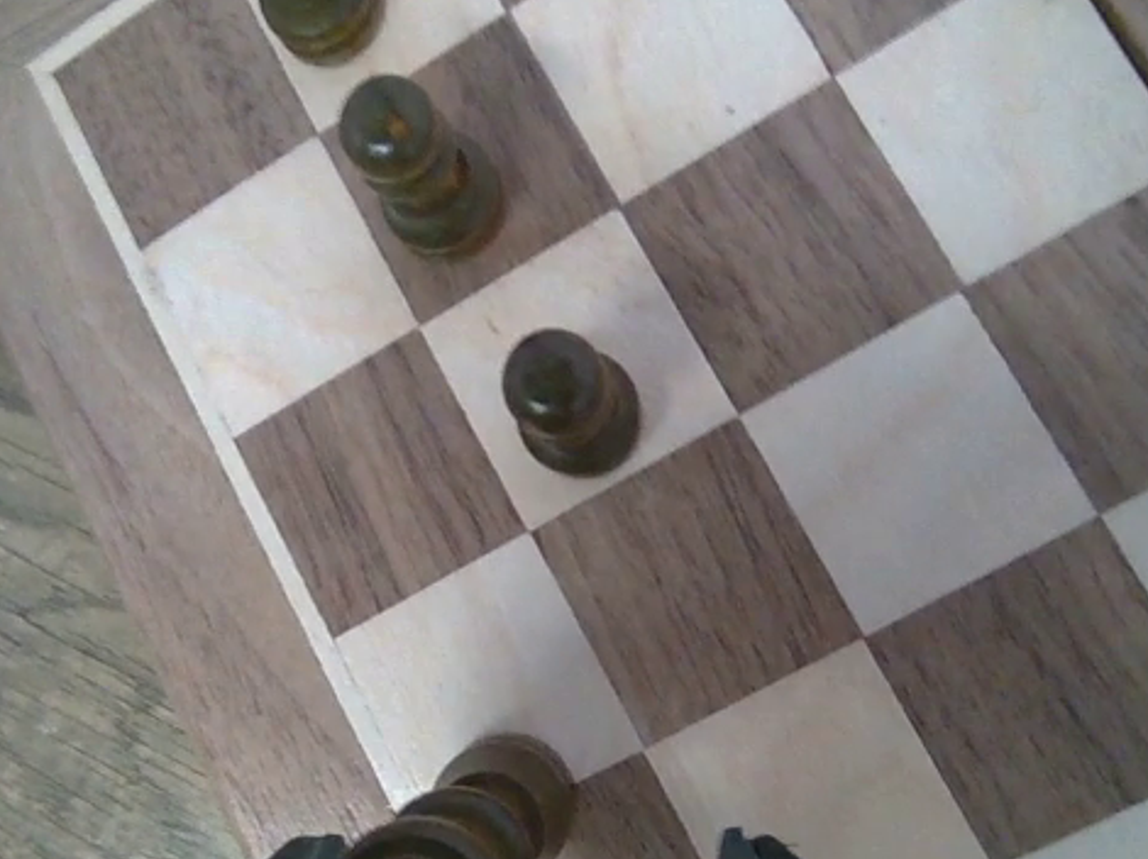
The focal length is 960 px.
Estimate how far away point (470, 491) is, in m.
0.123
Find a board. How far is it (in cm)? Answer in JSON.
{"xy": [924, 599], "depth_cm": 11.2}
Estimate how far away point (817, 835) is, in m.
0.114
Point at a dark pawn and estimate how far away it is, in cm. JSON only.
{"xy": [435, 181], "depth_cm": 10.6}
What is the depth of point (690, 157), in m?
0.119
